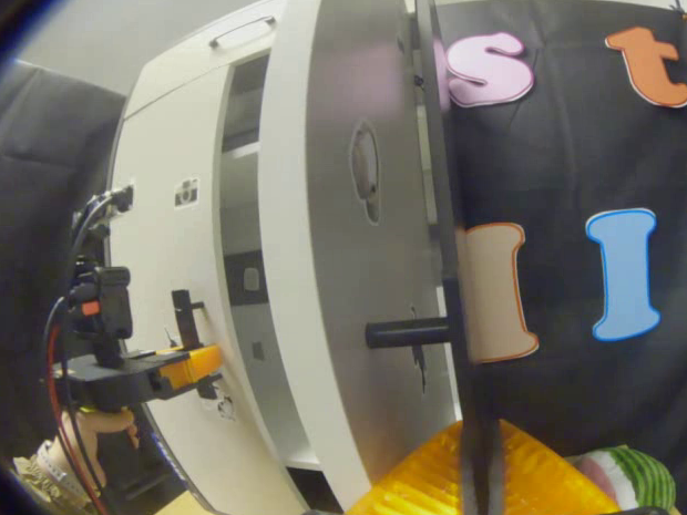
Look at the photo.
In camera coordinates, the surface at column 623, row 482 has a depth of 16 centimeters.
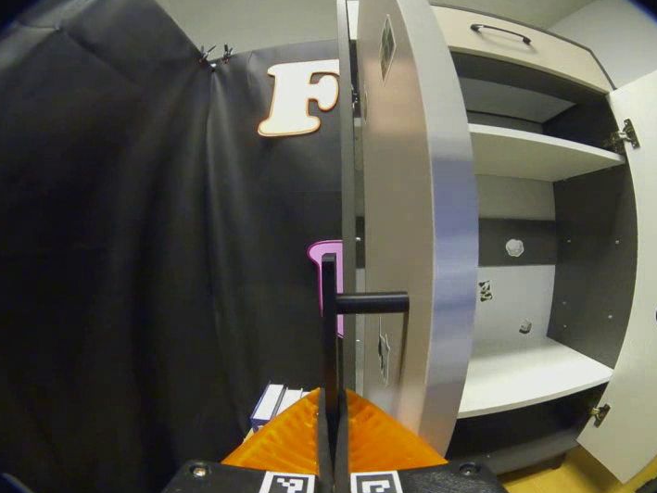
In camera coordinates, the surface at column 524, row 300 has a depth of 60 centimeters.
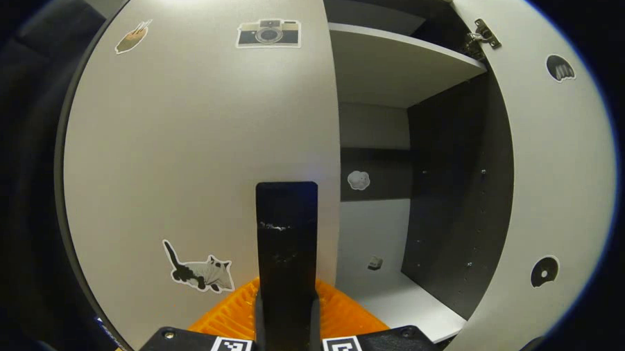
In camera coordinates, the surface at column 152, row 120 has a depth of 13 centimeters.
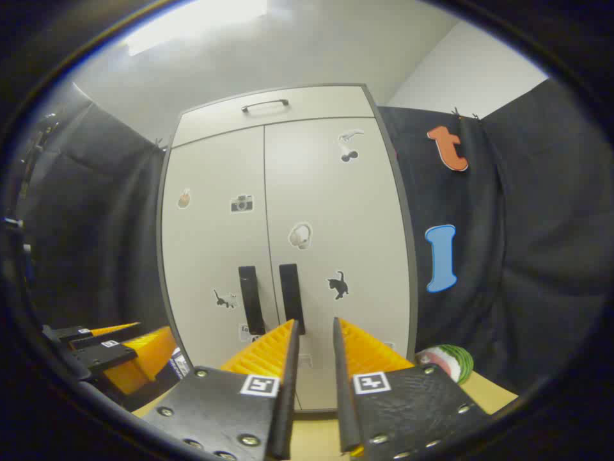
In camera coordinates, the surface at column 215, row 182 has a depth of 40 centimeters.
